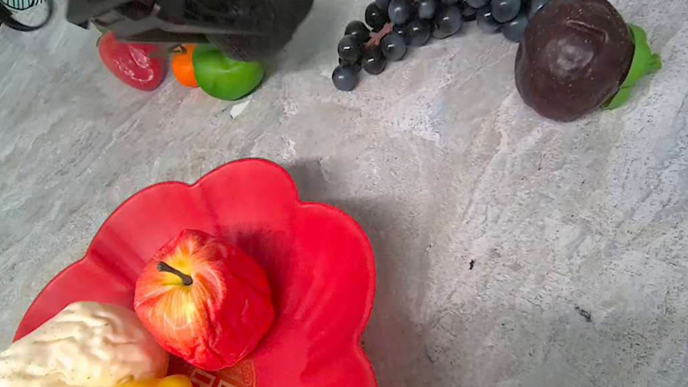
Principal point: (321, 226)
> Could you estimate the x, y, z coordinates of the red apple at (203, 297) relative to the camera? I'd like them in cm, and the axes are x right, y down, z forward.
[-7.1, 3.3, 22.8]
